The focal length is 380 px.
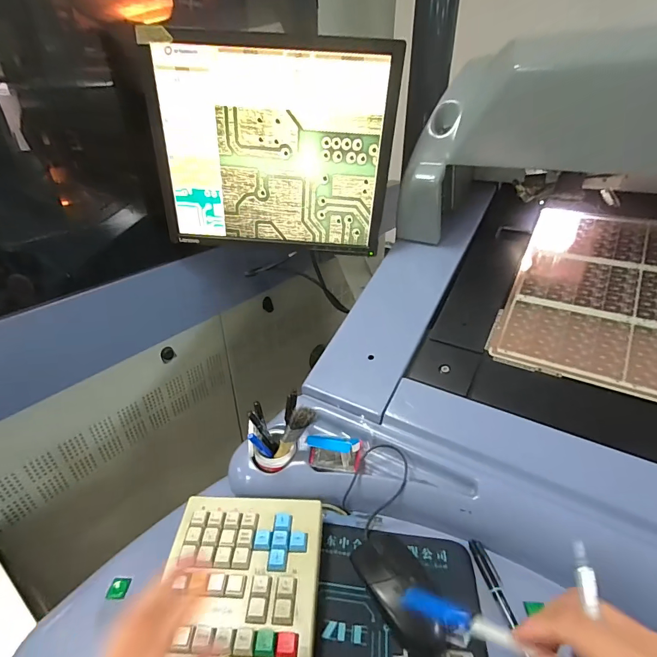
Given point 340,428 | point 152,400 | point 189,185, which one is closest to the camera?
point 340,428

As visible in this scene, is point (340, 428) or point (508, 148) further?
point (508, 148)

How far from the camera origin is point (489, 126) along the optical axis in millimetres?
1404

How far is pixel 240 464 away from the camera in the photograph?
19.42 inches

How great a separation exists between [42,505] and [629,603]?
36.77 inches

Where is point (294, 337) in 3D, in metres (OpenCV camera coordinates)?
(-0.114, 0.034, 1.218)

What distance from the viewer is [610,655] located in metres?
0.216

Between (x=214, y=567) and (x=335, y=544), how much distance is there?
0.134 meters

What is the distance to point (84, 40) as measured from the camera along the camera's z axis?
1590 millimetres

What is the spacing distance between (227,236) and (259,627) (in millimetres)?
574

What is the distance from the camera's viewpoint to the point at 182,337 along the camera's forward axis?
87.6 centimetres

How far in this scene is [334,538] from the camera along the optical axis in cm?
42.8

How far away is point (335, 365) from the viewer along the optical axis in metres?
0.553

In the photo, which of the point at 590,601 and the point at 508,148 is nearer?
the point at 590,601

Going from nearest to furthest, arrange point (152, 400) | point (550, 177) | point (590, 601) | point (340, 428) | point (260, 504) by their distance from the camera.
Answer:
point (590, 601)
point (260, 504)
point (340, 428)
point (550, 177)
point (152, 400)

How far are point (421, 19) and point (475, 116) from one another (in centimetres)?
63.6

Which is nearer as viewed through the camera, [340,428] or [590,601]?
[590,601]

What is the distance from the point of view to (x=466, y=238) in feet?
2.188

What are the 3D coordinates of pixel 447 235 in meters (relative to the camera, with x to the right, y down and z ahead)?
(0.209, -0.162, 0.679)

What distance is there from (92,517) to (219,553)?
24.39 inches

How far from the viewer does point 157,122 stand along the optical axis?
1.959ft

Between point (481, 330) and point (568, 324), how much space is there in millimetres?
110

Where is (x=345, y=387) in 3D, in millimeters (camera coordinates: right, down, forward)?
(24, 85, 529)
